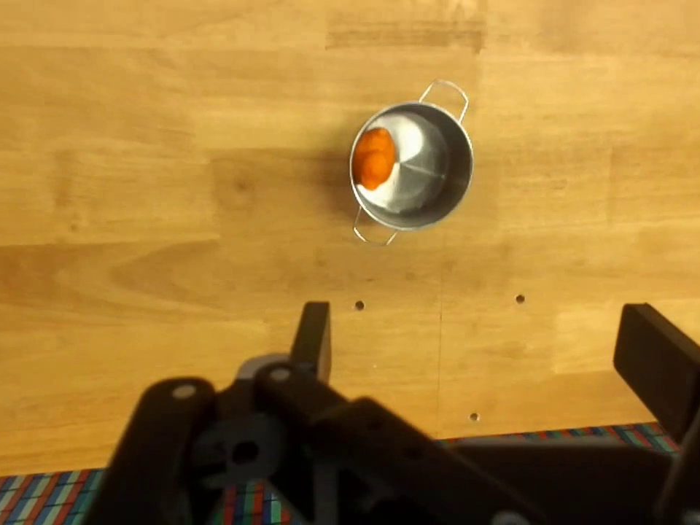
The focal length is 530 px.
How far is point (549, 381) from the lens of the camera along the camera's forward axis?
21.24 inches

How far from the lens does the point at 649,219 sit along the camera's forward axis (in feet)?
1.658

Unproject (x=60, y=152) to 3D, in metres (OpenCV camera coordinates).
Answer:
(-0.234, -0.089, 0.444)

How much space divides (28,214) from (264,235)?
0.192 metres

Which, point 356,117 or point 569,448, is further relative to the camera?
point 356,117

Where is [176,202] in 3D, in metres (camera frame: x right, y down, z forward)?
(-0.147, -0.051, 0.463)

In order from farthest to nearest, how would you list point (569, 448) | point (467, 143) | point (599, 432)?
point (599, 432)
point (467, 143)
point (569, 448)

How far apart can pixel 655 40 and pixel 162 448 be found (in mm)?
527

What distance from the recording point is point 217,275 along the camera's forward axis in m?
0.483

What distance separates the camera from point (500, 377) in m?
0.534

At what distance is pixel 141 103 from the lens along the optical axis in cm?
43.9

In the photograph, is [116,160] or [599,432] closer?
[116,160]

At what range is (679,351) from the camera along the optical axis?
12.5 centimetres

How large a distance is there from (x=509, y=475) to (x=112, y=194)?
44.2 cm

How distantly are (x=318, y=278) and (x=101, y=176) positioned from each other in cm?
20.0

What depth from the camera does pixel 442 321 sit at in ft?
1.686

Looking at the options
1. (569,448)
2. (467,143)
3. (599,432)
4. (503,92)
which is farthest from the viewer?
(599,432)

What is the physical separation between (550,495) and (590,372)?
0.514m

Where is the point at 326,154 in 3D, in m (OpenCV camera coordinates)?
(-0.020, -0.093, 0.463)

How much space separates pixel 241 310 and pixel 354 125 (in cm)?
19.4

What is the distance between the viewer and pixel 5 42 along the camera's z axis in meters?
0.420

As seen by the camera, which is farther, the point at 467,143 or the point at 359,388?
the point at 359,388

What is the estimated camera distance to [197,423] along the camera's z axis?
0.330 ft
